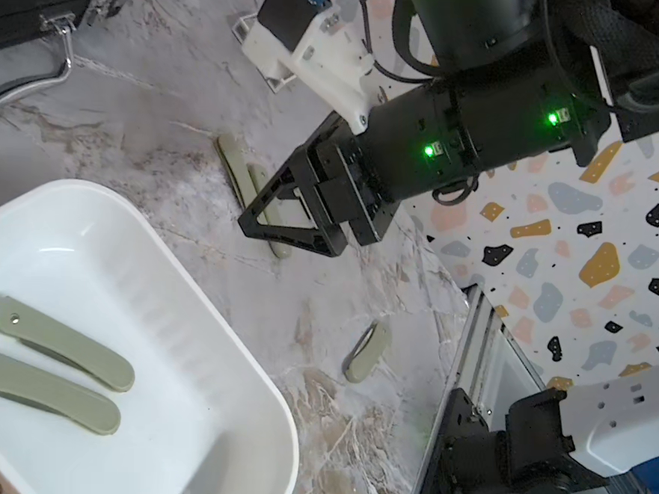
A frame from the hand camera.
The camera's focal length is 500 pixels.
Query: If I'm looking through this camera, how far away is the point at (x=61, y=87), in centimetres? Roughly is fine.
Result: Maybe 39 centimetres.
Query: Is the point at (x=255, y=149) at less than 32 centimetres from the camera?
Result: no
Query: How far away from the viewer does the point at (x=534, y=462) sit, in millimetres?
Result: Estimated at 499 millimetres.
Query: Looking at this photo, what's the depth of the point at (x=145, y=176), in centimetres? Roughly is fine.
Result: 42 centimetres.
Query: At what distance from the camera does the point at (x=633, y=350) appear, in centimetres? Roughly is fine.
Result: Around 80 centimetres.
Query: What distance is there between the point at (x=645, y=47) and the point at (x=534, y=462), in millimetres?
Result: Roughly 374 millimetres in a straight line.
